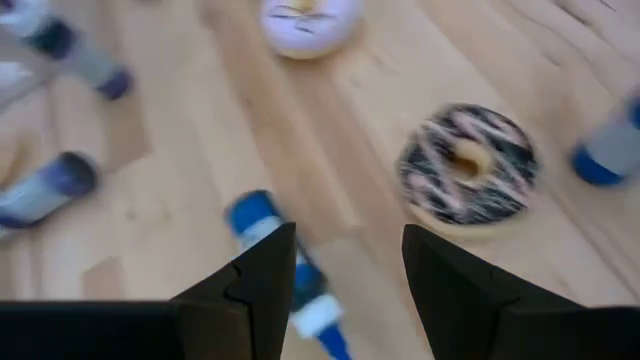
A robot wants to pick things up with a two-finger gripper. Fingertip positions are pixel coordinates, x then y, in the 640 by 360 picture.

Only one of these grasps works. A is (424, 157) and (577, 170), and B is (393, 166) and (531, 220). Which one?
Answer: B

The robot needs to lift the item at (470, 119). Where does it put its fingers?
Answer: [[399, 151], [535, 209]]

